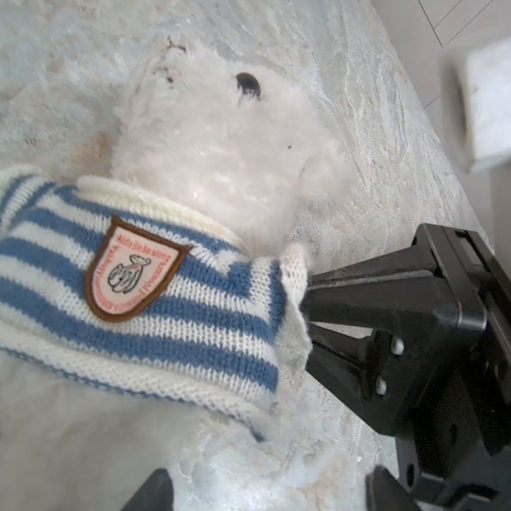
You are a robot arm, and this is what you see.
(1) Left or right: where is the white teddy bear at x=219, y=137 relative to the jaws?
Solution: Left
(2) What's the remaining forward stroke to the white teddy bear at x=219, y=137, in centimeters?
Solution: Around 11.7 cm
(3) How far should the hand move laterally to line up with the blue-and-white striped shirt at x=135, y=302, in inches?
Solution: Left by 1.9 in
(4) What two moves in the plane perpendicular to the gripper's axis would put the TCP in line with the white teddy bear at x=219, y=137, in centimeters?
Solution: Left by 2.2 cm; up by 7.4 cm
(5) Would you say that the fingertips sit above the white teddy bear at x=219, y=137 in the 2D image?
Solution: No
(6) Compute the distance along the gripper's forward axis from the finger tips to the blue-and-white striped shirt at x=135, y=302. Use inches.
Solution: Around 2.0 in
